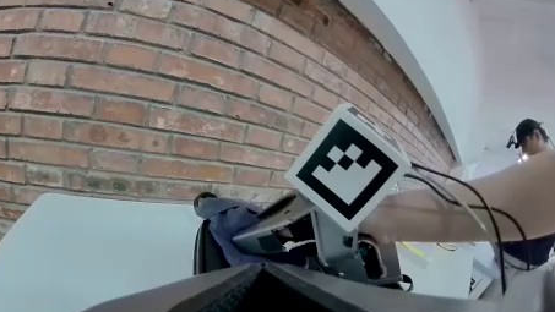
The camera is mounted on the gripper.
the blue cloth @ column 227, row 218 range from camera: 23cm
